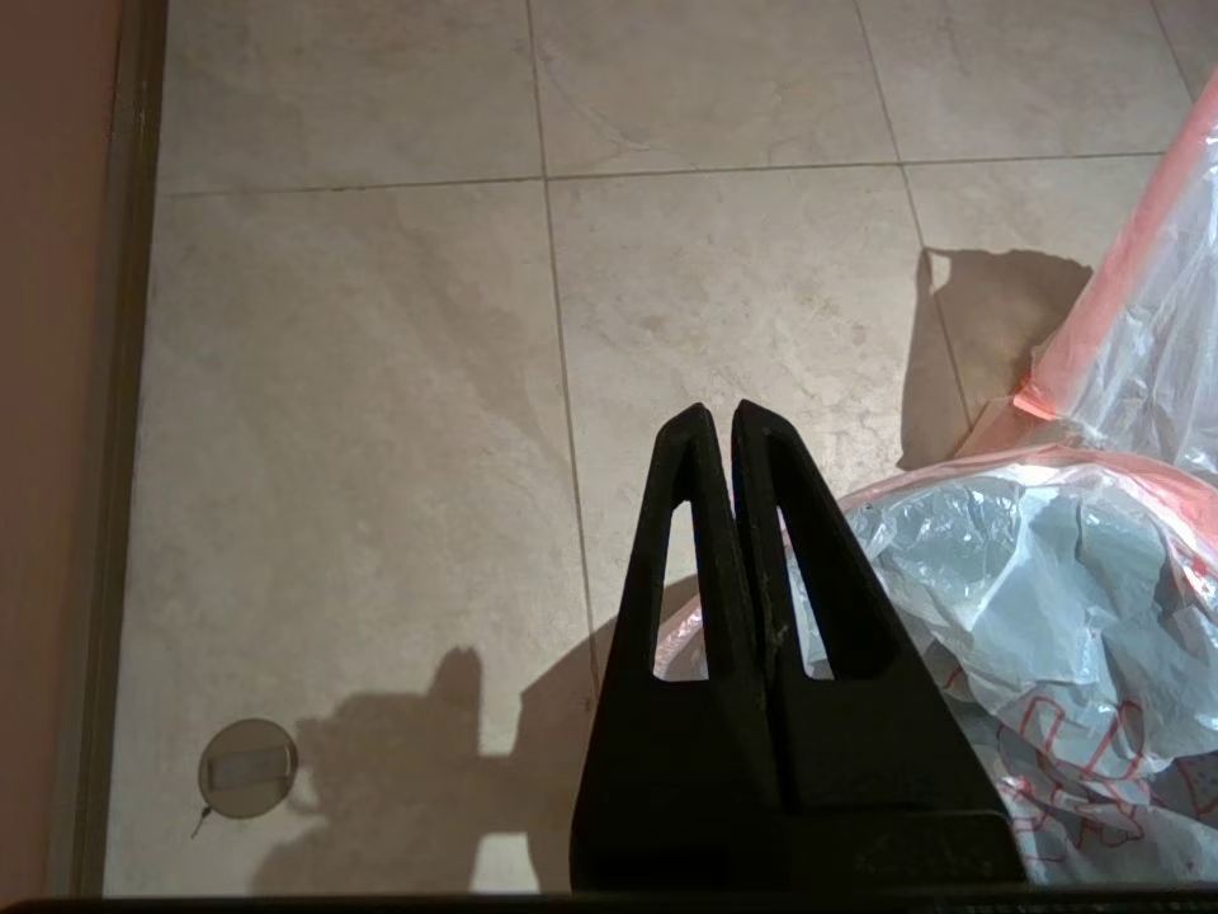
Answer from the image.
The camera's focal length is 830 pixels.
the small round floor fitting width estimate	62 mm.
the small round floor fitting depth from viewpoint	523 mm.
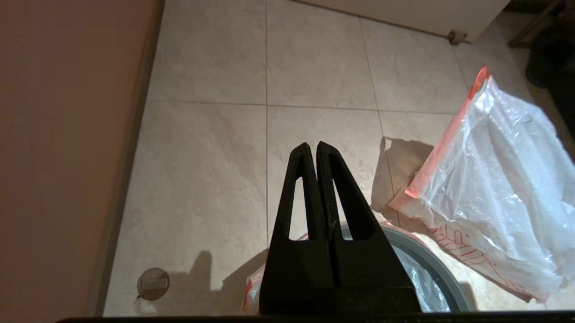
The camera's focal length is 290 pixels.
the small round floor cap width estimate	63 mm.
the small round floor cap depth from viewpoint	577 mm.
